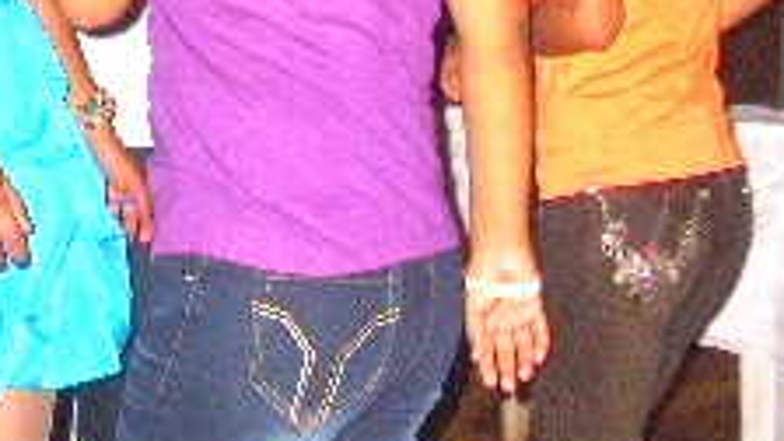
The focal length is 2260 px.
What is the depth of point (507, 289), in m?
2.001
